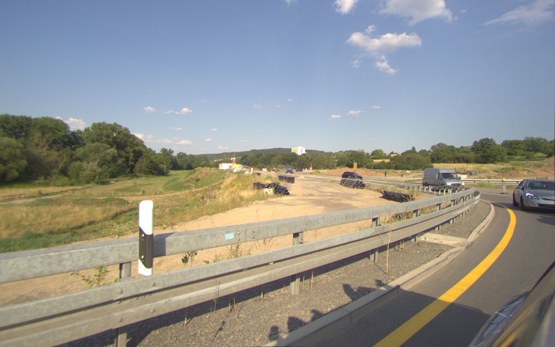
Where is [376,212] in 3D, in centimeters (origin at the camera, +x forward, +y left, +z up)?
(1637, -585, -235)

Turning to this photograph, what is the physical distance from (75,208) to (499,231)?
6181cm

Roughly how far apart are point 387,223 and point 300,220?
12.9ft

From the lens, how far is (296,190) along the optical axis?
36961mm

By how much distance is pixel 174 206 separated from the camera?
193ft

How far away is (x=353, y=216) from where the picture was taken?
1480 centimetres

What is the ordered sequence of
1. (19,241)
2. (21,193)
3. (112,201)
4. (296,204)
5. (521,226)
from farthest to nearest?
(21,193), (112,201), (19,241), (296,204), (521,226)

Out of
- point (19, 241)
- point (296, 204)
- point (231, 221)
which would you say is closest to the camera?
point (231, 221)

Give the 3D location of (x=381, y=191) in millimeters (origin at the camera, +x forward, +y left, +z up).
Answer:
(37442, -14064, -2672)

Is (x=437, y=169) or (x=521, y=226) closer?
(x=521, y=226)

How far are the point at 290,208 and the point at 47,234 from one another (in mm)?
27953

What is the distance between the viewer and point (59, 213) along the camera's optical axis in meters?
50.2

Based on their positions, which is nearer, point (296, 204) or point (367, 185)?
point (296, 204)

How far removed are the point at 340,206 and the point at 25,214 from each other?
173ft

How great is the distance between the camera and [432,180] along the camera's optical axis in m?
34.3

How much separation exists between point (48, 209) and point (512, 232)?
65.2m

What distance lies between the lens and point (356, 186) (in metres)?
42.6

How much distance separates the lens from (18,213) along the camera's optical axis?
1890 inches

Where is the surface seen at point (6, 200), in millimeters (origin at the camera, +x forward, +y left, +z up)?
(68825, 64144, -6953)

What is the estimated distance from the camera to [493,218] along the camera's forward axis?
31.7ft

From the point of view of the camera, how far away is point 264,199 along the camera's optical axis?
2531 cm

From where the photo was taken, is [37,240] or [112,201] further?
[112,201]

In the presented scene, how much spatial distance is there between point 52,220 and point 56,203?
58.4 feet
